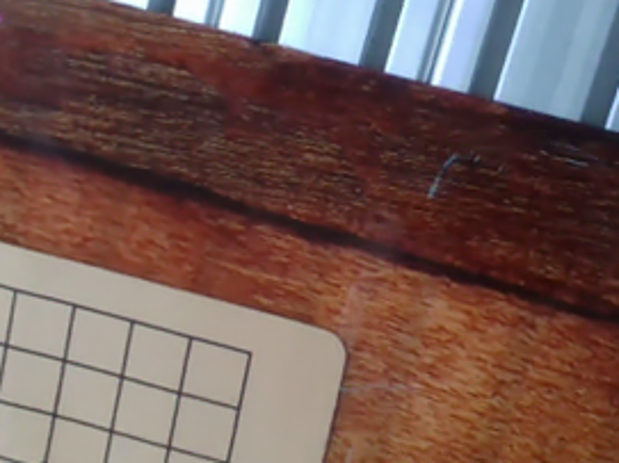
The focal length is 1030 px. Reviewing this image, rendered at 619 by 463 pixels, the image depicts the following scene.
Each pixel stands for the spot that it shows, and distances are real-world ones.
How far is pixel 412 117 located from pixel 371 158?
0.82 inches

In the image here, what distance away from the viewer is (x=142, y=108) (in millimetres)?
385

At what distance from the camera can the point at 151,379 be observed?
0.400 m

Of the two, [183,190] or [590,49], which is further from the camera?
[183,190]

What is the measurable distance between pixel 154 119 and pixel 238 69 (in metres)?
0.037

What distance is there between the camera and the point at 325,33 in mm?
367

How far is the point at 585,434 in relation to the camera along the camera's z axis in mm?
367

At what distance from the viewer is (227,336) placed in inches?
15.38

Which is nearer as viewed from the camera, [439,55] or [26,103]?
[439,55]

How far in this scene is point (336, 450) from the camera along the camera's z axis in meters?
0.389

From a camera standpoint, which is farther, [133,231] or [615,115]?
[133,231]

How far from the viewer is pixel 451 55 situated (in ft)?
1.176

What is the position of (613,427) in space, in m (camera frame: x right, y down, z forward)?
(0.109, 0.071, 0.365)

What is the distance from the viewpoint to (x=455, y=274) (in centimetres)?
36.9

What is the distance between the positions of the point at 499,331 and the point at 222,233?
10.8 cm

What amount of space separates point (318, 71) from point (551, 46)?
0.082m

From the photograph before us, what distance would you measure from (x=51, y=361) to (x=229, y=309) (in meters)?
0.075

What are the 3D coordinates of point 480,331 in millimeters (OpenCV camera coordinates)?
(62, 36, 370)

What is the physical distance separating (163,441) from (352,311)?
9.2 cm

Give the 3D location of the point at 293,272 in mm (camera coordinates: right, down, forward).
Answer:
(-6, 15, 382)

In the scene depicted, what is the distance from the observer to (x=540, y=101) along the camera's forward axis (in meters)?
0.354
